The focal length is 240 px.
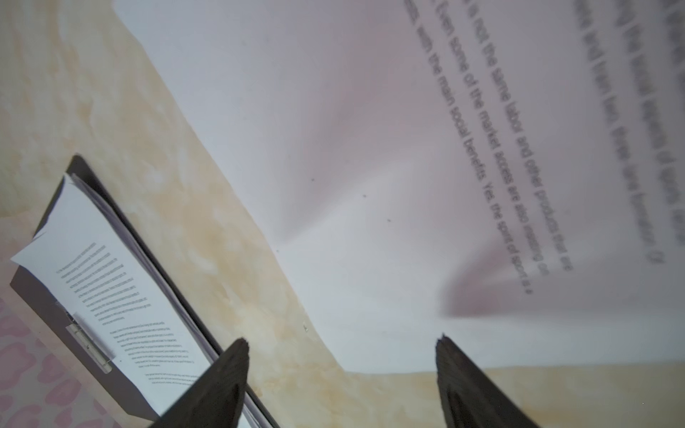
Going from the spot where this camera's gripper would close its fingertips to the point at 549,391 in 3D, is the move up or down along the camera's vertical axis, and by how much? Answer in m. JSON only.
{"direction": "down", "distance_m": 0.018}

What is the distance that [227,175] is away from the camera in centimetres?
12.0

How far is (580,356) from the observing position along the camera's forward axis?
3.44 inches

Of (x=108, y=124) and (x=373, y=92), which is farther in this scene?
(x=108, y=124)

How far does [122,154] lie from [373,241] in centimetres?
16.1

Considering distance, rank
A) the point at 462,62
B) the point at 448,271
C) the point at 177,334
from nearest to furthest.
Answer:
1. the point at 462,62
2. the point at 448,271
3. the point at 177,334

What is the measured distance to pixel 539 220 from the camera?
0.248 feet

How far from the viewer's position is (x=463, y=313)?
99 mm

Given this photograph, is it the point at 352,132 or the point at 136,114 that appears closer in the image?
the point at 352,132

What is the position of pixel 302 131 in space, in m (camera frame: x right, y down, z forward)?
(-0.015, -0.031, 0.095)

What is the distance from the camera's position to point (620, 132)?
6.1 cm

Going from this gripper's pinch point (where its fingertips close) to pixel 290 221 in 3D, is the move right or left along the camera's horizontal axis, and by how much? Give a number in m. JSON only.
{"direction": "left", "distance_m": 0.023}

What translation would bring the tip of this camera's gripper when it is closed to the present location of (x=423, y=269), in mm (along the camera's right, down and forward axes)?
(35, -29, 4)

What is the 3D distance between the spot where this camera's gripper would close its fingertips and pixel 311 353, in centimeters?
6.8

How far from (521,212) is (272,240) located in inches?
4.20

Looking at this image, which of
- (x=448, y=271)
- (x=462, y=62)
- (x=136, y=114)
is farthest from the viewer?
(x=136, y=114)

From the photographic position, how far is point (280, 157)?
10.4cm

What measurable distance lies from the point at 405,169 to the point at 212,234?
11.9cm

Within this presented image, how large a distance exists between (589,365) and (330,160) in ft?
0.392

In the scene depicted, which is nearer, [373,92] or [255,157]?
[373,92]

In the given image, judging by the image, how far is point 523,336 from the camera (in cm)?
9.3

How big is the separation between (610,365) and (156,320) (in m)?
0.299

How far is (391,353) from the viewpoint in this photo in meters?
0.125

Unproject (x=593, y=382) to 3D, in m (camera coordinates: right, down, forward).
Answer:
(0.095, 0.059, 0.089)

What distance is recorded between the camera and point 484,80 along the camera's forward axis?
67 mm

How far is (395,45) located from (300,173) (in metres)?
0.055

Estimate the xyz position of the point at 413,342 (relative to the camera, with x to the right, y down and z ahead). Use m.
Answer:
(0.035, 0.058, 0.116)
